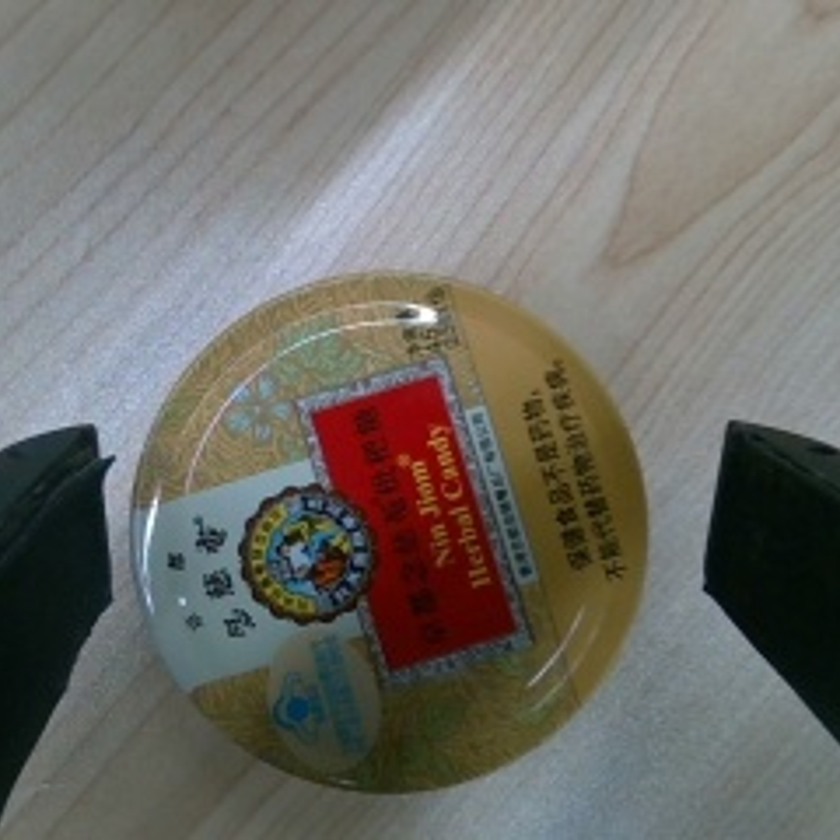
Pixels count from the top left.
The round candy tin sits 102mm from the camera.
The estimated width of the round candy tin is 67mm.
